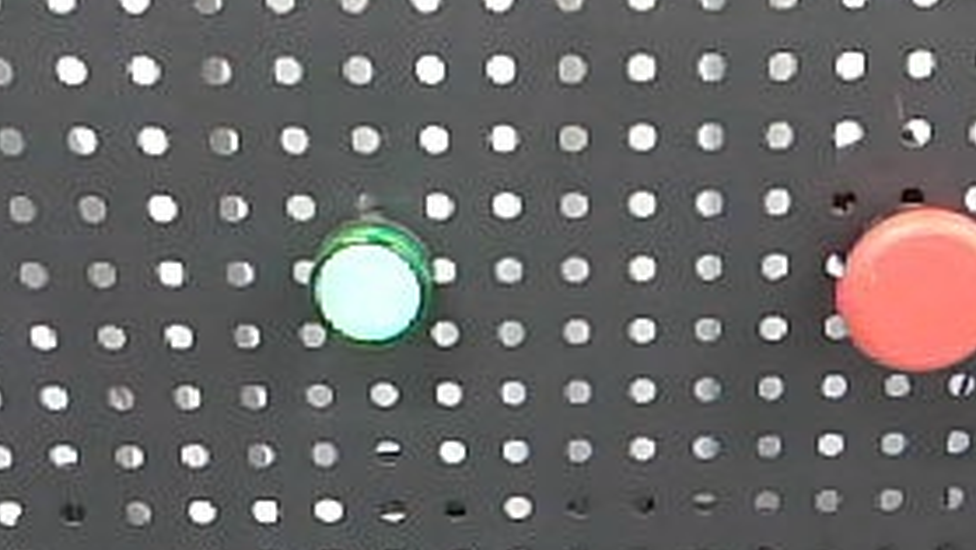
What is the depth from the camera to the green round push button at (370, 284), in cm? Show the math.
Physical span ~ 2.8 cm
Edges: (327, 240), (414, 327)
Apparent span = sqrt((414 - 327)**2 + (327 - 240)**2) = 123 px
Focal length ~ 1720 px
Depth = focal length * physical span / apparent span = 1720 * 2.8 / 123 = 39.2 cm
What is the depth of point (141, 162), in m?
0.393
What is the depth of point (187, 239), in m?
0.399
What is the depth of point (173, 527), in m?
0.433
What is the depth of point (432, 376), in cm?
41.8
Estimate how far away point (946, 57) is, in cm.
38.9
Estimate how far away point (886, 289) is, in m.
0.387
